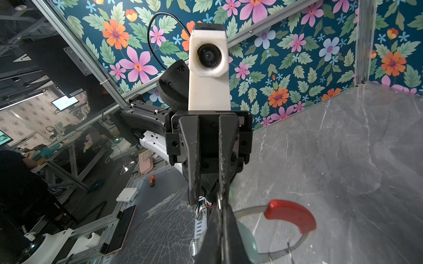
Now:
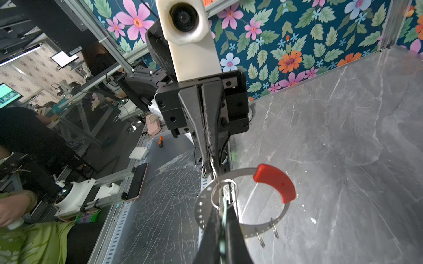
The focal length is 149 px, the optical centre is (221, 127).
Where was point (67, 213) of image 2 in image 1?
out of view
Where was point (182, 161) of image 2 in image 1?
[175, 201]
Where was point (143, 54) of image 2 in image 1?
[141, 93]
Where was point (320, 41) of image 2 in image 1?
[302, 79]
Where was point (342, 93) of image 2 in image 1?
[330, 123]
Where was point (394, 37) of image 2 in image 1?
[365, 74]
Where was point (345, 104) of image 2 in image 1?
[335, 133]
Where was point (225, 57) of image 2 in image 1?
hidden
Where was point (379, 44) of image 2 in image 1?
[355, 81]
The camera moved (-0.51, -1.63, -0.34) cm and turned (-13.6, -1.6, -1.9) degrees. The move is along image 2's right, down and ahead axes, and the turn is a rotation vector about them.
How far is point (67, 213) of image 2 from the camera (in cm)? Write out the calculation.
Match in image 1: out of view, so can't triangulate
Estimated depth ≈ 70.3 cm
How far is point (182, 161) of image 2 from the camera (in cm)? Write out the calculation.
Match in image 1: (175, 201)
Lens distortion: small
Without the rotation = (175, 201) rotated by (13.6, 1.6, 1.9) degrees = (181, 159)
Parallax in y = 159 − 161 = -2 px, too small to triangulate
Estimated depth ≈ 65.5 cm
